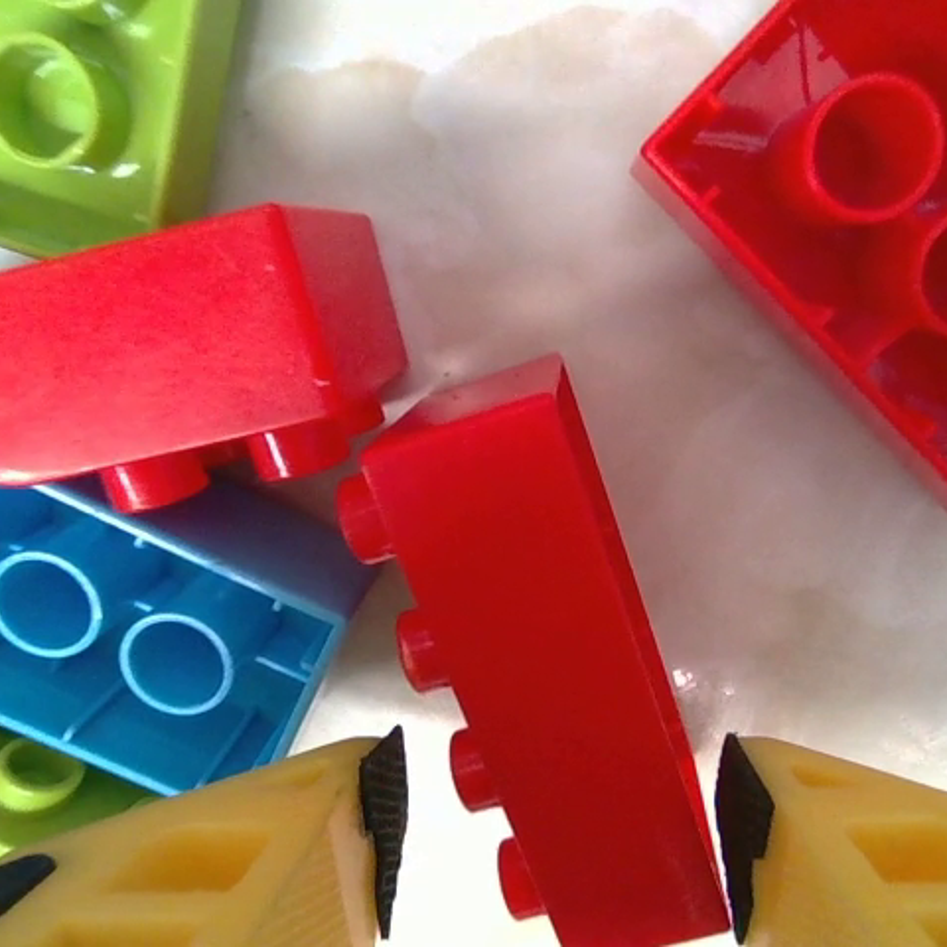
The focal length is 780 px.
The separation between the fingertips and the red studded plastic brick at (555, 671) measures 2.5 cm.
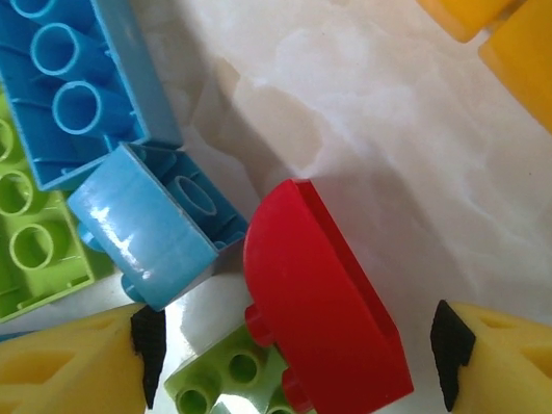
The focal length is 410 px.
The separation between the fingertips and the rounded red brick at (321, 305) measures 1.6 cm.
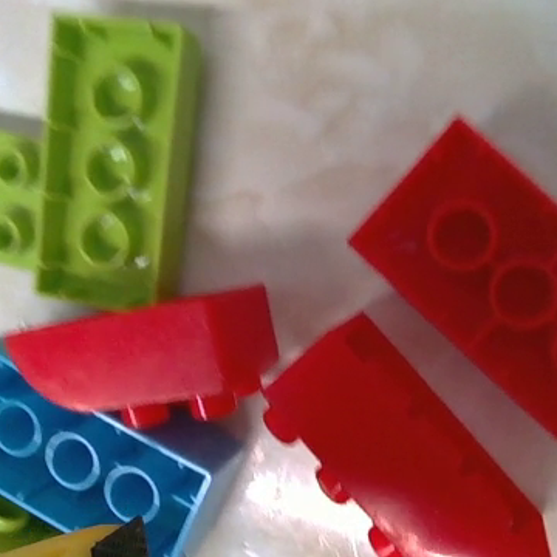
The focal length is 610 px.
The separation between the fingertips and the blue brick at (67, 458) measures 8.5 cm.
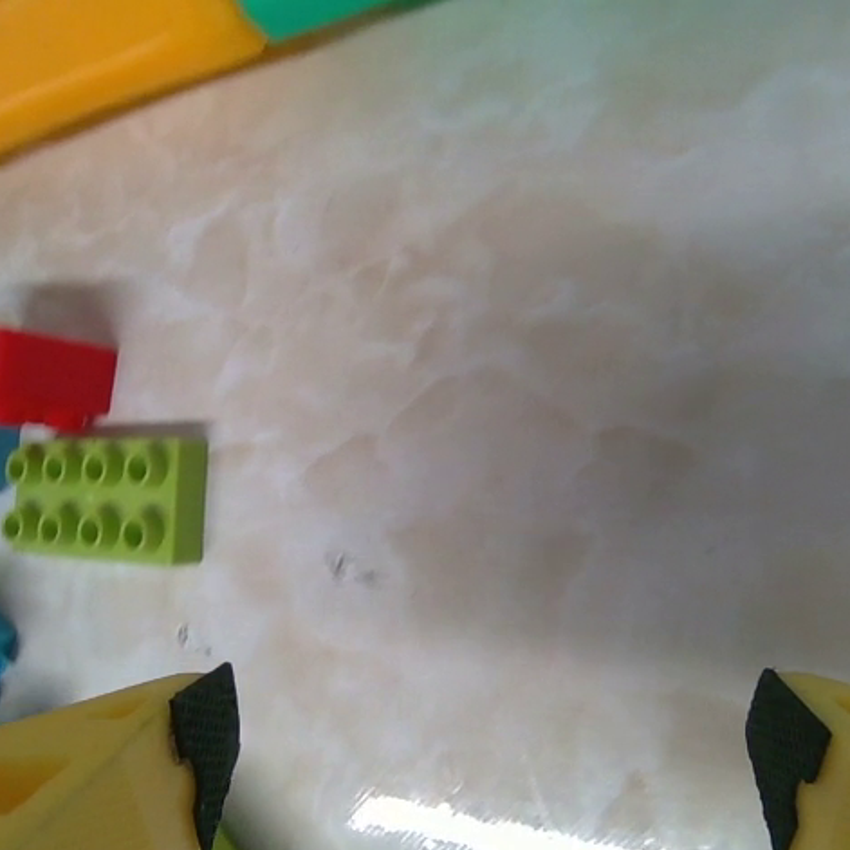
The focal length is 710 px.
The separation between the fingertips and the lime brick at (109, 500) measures 13.4 cm.
